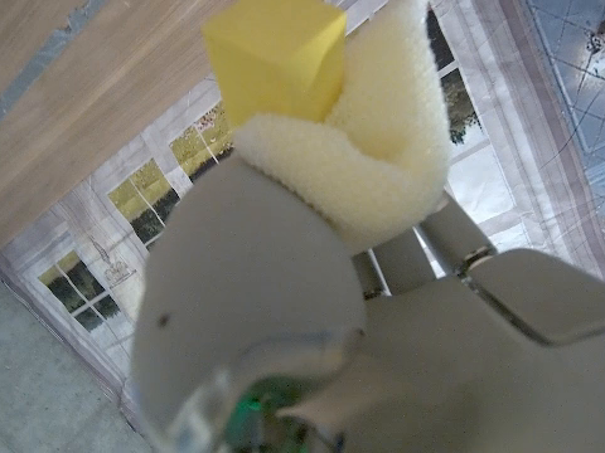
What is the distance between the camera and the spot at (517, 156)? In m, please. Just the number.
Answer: 0.441
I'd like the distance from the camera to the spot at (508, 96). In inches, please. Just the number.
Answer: 17.0
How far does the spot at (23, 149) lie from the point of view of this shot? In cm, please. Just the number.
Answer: 40.2
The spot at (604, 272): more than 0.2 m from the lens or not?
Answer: yes
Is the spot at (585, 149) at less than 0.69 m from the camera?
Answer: yes
